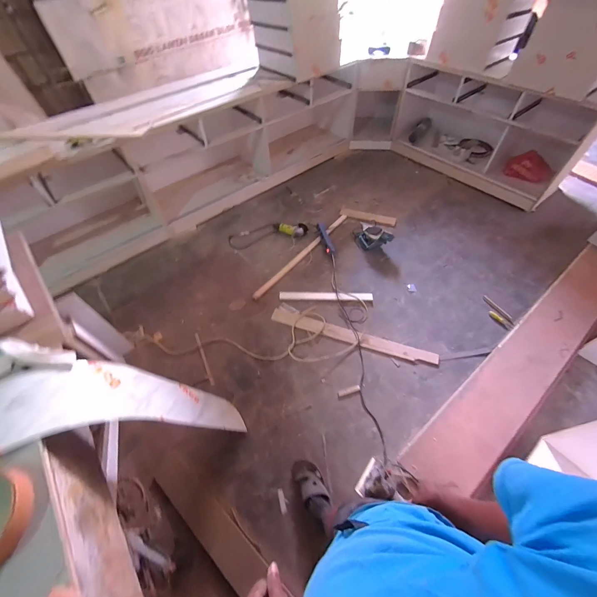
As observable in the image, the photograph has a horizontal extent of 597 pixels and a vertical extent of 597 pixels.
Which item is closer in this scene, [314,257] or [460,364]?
[460,364]

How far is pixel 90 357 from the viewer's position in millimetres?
1275

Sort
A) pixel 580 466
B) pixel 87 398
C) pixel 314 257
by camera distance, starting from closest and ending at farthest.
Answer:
pixel 87 398, pixel 580 466, pixel 314 257

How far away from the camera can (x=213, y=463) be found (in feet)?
4.48

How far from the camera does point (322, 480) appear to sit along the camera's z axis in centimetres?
126.2

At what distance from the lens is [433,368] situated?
5.261 feet

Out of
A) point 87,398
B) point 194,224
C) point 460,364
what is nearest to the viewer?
point 87,398

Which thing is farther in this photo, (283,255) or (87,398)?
(283,255)

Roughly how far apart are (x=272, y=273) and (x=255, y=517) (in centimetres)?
139.2

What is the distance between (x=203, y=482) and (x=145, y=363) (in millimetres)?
714

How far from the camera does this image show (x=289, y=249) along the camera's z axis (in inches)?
87.34

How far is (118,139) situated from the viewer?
1.67 meters

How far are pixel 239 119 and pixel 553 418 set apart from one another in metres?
2.96

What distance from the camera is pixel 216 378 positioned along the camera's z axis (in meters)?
1.57

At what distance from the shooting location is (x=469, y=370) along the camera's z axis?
5.027ft

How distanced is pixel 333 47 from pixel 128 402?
9.072 feet

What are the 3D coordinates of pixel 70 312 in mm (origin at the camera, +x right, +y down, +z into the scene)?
(-1060, 67, 1303)

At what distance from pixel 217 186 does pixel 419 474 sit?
8.382ft

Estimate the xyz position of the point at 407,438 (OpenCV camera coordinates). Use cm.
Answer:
(53.3, 68.2, 136.5)

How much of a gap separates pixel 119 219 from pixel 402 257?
234.8cm

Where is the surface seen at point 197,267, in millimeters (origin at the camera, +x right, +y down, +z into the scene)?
(-779, -238, 2149)

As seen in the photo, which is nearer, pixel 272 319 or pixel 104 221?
pixel 272 319

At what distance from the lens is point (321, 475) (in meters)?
1.28
